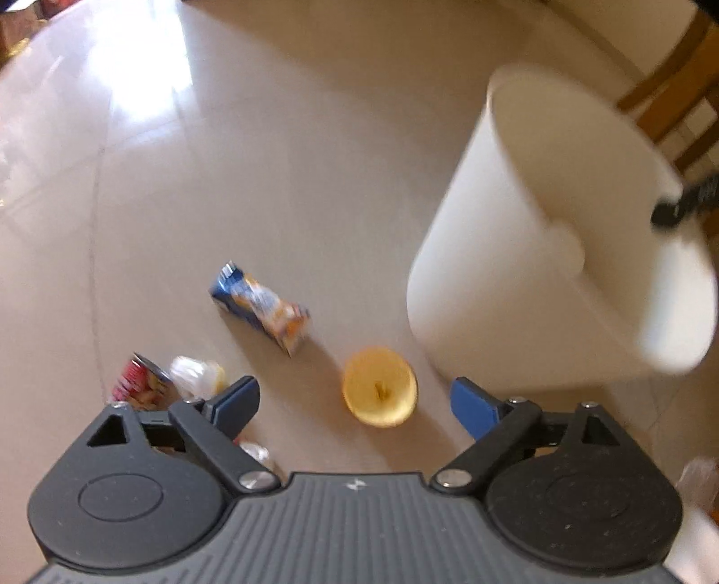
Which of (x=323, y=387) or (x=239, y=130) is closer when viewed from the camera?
(x=323, y=387)

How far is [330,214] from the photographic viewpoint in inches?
16.00

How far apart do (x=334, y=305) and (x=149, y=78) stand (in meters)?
0.658

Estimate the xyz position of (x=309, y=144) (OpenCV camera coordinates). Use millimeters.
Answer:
(-47, -228, 448)

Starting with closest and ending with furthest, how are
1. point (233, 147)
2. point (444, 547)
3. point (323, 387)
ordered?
point (444, 547) < point (323, 387) < point (233, 147)

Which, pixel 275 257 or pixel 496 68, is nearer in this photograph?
pixel 275 257

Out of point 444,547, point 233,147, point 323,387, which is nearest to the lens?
point 444,547

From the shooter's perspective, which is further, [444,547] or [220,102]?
[220,102]

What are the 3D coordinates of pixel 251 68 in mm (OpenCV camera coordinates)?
(-176, -456, 519)

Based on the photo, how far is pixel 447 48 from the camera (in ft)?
1.906

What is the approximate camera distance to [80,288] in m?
0.349

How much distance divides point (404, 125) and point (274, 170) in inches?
8.62

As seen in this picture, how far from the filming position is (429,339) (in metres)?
0.321

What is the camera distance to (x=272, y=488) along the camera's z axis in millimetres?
61

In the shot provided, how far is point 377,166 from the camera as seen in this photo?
43.9 centimetres

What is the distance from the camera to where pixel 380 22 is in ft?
2.040

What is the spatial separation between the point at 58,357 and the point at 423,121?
64.1 centimetres

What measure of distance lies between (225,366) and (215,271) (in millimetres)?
113

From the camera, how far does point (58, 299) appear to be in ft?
1.119

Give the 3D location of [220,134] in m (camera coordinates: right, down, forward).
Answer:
(-0.189, -0.261, 0.451)

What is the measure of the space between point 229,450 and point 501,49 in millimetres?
985

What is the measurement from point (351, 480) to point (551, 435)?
6.4 cm

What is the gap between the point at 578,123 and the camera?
0.195 meters
